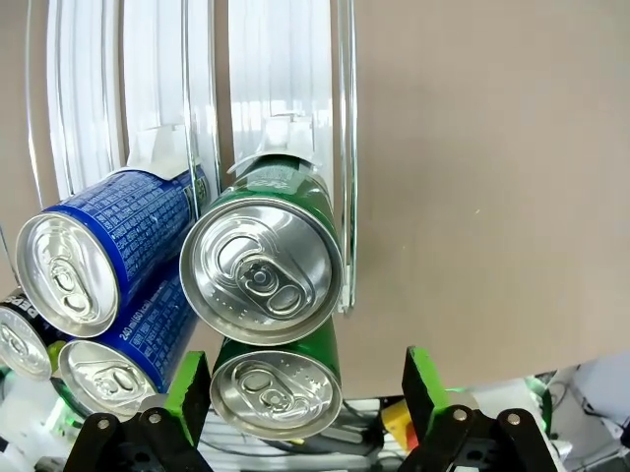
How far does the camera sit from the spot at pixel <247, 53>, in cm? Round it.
The spot at pixel <247, 53> sits about 20 centimetres away.
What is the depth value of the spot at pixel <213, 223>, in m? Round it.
0.10 metres from the camera.
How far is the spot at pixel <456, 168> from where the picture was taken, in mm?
It's about 238 millimetres away.
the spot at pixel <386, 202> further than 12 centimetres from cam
yes
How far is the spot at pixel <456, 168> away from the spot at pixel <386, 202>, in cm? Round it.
Best guess: 6 centimetres.
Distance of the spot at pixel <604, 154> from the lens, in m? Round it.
Close to 0.23 metres.
